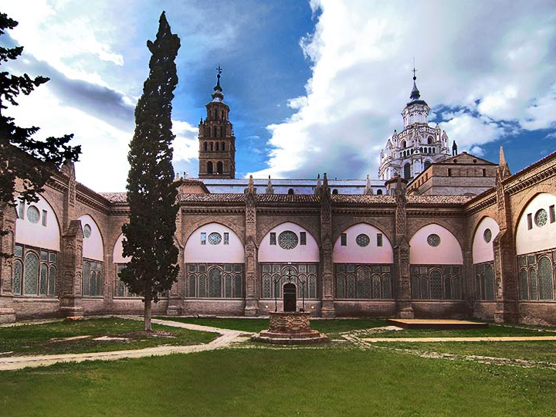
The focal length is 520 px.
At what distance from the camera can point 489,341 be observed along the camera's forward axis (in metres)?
20.1

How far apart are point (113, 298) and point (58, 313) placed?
7.59m

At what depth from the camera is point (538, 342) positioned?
19.4 meters

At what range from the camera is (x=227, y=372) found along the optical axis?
41.4 ft

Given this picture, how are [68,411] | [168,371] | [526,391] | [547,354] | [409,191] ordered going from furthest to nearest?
1. [409,191]
2. [547,354]
3. [168,371]
4. [526,391]
5. [68,411]

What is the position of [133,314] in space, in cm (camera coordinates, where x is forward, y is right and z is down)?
(3890, -1067, 788)

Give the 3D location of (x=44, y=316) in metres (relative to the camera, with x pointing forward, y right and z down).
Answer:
(30.56, -13.53, 6.29)

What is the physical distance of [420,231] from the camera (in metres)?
39.9

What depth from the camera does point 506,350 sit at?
675 inches

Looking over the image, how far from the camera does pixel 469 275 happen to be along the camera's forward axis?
38.5 metres

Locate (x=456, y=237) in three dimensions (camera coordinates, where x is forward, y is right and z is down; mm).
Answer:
(39784, 13849, 2245)

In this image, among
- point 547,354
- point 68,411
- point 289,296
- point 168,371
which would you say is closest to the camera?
point 68,411

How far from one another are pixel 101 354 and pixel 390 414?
1049 cm

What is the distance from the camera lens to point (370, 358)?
14897 millimetres

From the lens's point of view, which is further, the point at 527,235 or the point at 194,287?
the point at 194,287

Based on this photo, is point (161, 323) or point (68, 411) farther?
point (161, 323)

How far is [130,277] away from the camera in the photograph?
2471 cm

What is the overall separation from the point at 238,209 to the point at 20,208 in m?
15.9

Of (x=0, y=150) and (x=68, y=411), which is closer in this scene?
(x=68, y=411)

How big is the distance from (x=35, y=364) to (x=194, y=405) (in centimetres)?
651

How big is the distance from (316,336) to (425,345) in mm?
4193

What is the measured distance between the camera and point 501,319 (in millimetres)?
31718

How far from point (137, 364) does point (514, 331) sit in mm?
19154
